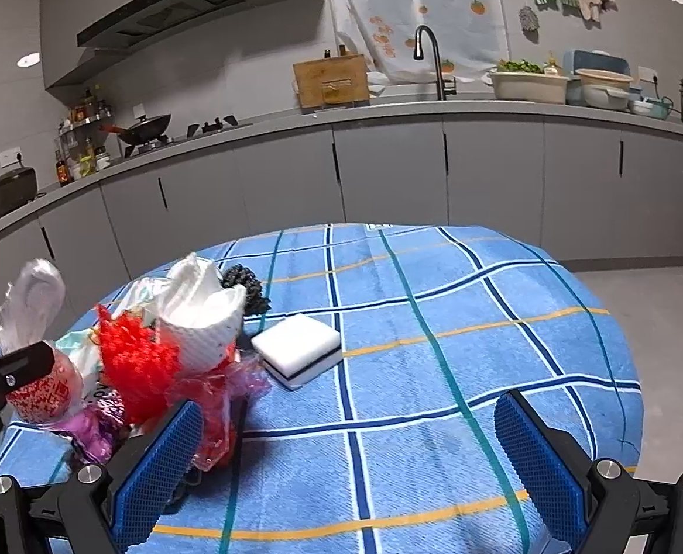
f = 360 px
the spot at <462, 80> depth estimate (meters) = 1.62
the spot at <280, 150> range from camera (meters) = 1.39
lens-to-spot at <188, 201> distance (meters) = 1.54
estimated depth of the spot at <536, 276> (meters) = 0.33
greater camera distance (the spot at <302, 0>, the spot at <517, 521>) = spot at <302, 0>
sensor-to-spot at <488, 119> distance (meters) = 1.22
